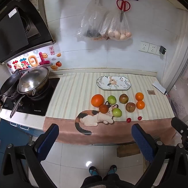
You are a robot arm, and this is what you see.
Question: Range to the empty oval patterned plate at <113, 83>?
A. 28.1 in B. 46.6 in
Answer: A

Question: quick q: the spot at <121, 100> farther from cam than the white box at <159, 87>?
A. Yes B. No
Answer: B

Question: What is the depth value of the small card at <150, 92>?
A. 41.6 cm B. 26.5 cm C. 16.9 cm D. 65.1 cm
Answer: D

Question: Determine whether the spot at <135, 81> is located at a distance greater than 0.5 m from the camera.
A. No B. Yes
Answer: B

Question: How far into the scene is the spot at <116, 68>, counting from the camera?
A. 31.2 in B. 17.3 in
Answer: A

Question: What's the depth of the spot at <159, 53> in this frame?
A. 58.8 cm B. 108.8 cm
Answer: A

